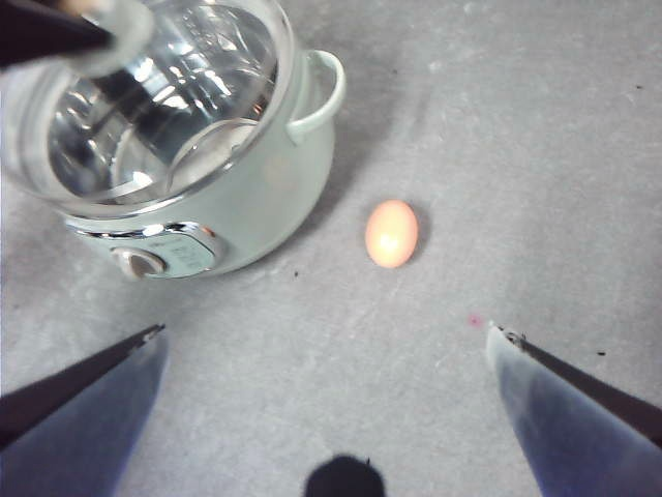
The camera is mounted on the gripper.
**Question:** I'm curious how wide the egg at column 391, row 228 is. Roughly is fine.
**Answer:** ~4 cm

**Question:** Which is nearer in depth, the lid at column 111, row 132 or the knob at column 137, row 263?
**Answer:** the knob

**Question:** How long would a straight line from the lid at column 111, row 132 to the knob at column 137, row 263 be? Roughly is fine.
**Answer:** ~16 cm

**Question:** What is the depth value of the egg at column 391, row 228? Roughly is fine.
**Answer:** ~37 cm

